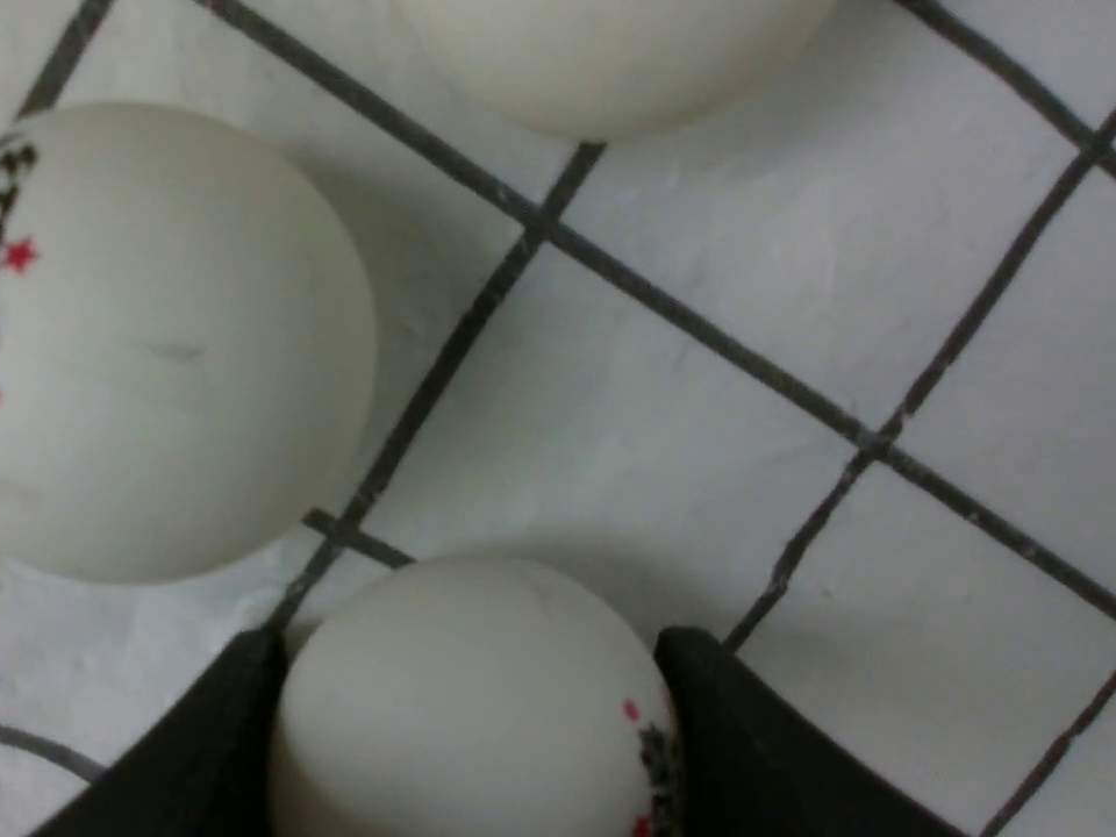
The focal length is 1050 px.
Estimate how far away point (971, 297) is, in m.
0.120
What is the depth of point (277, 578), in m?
0.116
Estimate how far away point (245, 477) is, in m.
0.077
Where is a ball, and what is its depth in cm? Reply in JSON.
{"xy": [122, 303], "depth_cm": 7.0}
